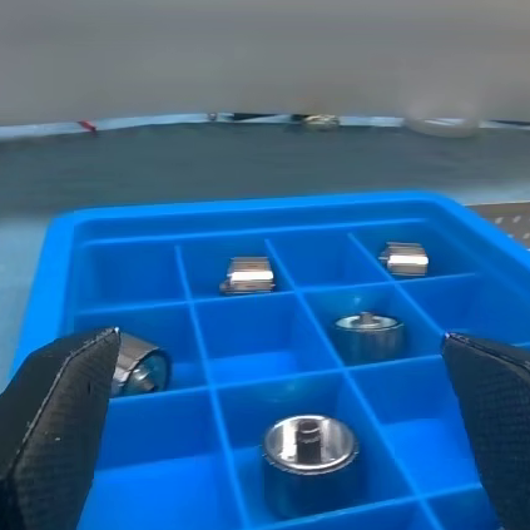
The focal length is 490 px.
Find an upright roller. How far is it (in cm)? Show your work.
Pixel: (311, 450)
Endpoints: (264, 470), (358, 460)
Size in pixels = sqrt((358 - 264)^2 + (470 - 460)^2) = 95 px
Actual size: about 3.1 cm
Depth = focal length * actual size / size in pixels = 490 * 3.1 / 95 = 16.0 cm
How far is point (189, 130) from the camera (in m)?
0.58
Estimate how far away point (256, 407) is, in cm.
18.1
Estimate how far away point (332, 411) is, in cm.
18.7
